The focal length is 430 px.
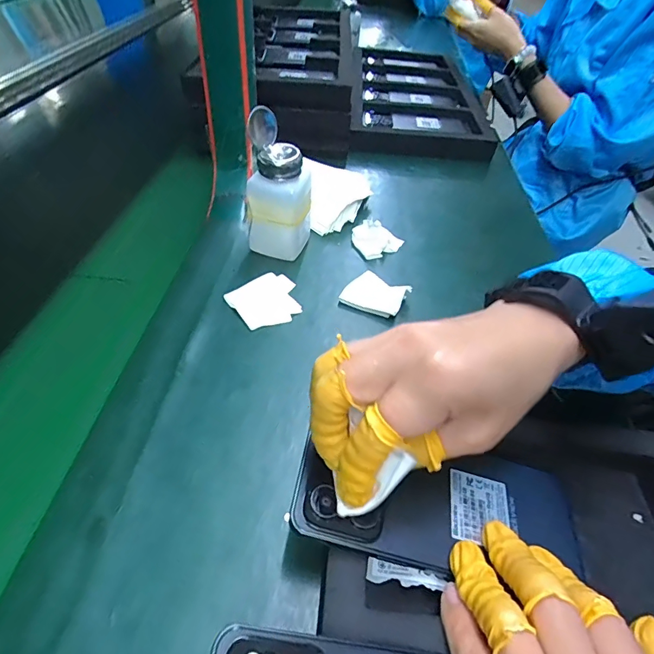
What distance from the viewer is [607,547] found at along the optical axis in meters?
0.26

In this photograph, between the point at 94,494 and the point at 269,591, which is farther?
the point at 94,494

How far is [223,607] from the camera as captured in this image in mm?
232

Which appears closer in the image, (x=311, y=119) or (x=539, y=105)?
(x=311, y=119)

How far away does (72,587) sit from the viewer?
0.23m

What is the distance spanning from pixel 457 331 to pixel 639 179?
2.949 ft

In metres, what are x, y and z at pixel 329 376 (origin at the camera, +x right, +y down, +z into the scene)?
(0.001, 0.023, 0.208)

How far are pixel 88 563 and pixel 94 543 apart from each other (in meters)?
0.01

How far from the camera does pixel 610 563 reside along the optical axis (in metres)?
0.25

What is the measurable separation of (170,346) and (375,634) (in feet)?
0.82

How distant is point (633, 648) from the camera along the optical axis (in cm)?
17.1

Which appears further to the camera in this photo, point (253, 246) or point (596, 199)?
point (596, 199)

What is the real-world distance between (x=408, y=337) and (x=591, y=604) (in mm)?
138

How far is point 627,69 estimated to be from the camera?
0.65 metres

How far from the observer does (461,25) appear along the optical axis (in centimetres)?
78.2

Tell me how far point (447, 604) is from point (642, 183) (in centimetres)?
98.8

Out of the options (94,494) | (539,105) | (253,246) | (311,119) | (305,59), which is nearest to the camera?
(94,494)

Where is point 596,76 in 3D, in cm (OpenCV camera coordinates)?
(42.8, -39.9, 69.1)

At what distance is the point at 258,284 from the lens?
1.341 ft

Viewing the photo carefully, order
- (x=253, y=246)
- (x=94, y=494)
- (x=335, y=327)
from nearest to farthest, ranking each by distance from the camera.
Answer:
(x=94, y=494) < (x=335, y=327) < (x=253, y=246)

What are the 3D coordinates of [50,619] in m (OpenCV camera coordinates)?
(-0.141, 0.150, 0.222)

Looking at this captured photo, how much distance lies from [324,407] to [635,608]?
202mm

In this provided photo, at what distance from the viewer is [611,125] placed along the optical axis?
26.91 inches
